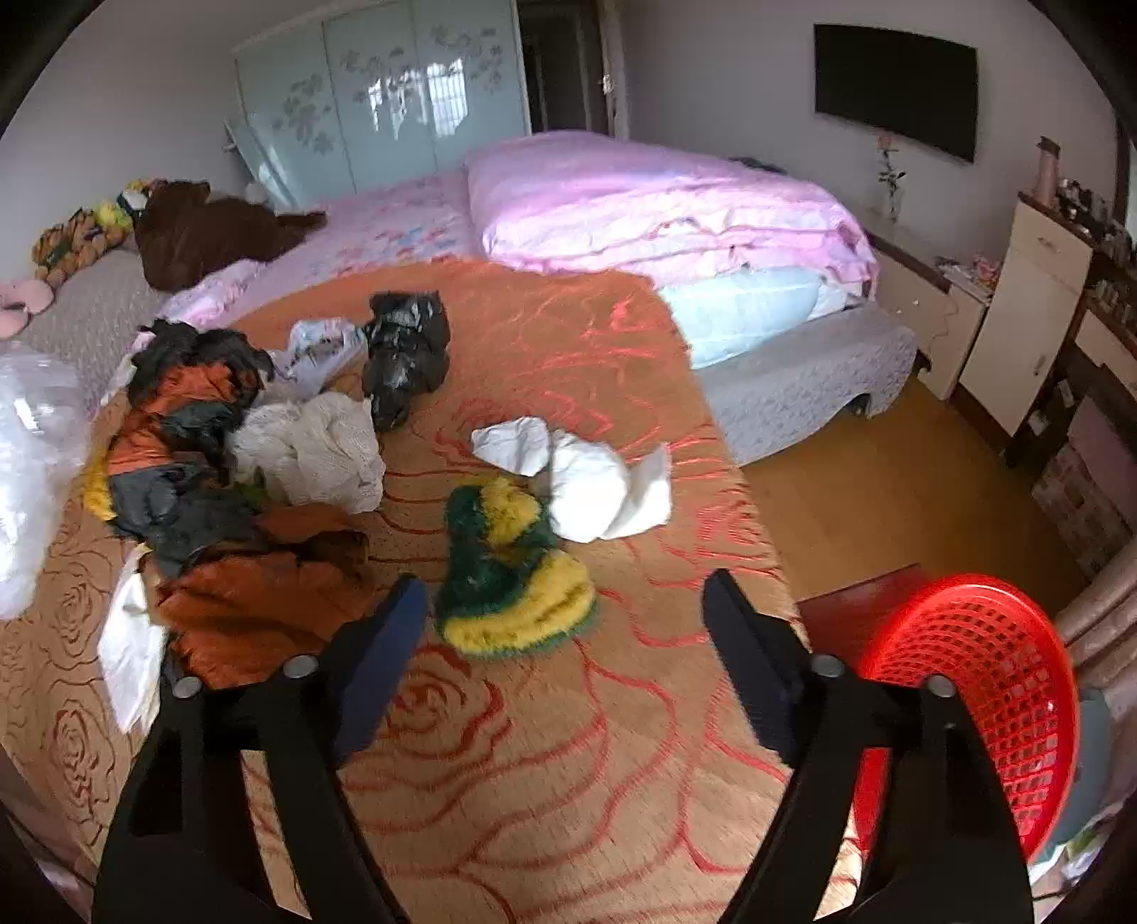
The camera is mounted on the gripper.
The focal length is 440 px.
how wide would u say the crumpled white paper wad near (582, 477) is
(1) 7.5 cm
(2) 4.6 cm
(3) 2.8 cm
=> (3) 2.8 cm
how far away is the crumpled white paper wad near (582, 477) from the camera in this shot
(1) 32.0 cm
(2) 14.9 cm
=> (2) 14.9 cm
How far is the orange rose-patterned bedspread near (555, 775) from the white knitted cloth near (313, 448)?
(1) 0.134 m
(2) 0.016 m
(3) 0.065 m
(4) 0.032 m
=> (1) 0.134 m
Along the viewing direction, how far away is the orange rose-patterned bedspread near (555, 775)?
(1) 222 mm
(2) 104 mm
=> (2) 104 mm
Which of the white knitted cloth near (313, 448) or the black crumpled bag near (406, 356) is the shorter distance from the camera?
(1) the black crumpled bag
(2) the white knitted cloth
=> (2) the white knitted cloth
